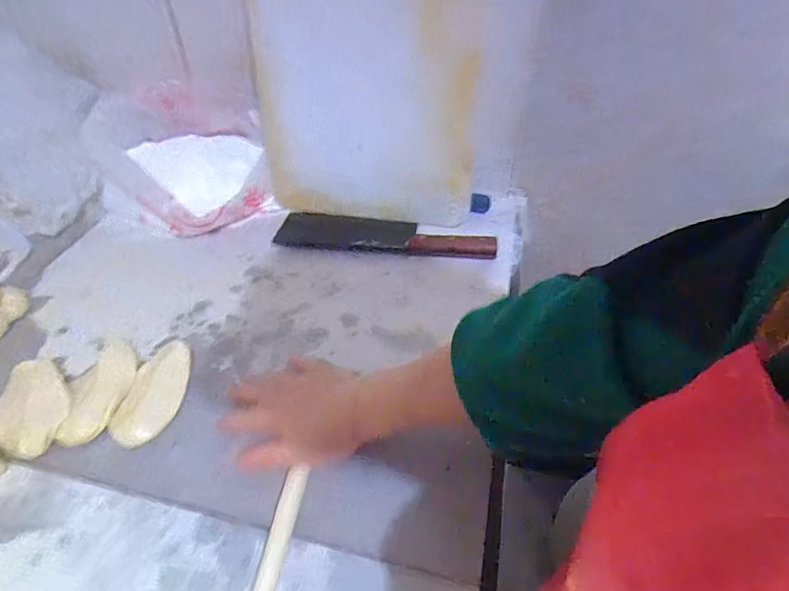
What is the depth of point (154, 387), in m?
0.448
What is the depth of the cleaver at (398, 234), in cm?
64.6
